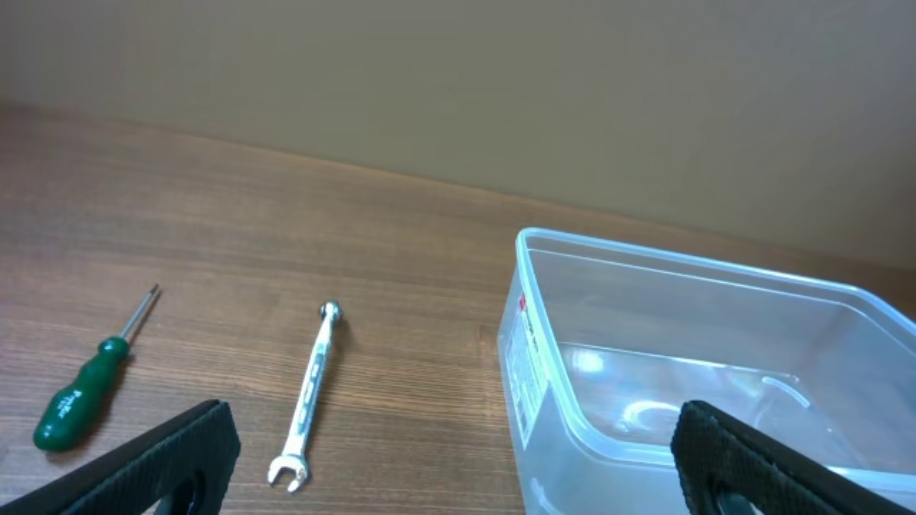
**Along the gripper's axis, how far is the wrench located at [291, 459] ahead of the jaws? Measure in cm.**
10.4 cm.

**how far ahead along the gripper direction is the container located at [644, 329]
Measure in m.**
0.246 m.

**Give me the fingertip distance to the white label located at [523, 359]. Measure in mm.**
186 mm.

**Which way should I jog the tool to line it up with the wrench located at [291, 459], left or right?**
Left.

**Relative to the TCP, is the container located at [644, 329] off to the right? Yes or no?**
Yes.

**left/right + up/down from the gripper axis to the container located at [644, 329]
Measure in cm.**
15.2 cm to the right and 14.8 cm down.

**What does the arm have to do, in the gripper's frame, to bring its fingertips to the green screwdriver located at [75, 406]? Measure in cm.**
20.0 cm to the left, 10.3 cm down and 11.0 cm forward.

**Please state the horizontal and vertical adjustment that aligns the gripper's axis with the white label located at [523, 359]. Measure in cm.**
3.8 cm to the right and 10.3 cm down.

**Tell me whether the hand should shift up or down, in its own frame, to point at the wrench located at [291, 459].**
Down.

